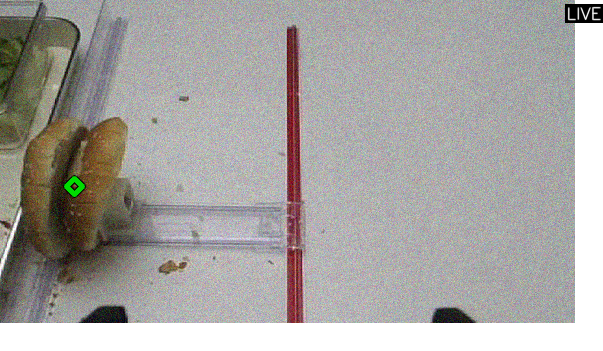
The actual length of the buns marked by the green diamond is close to 79 mm.
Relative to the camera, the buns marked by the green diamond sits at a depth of 336 mm.
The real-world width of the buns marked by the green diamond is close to 25 mm.
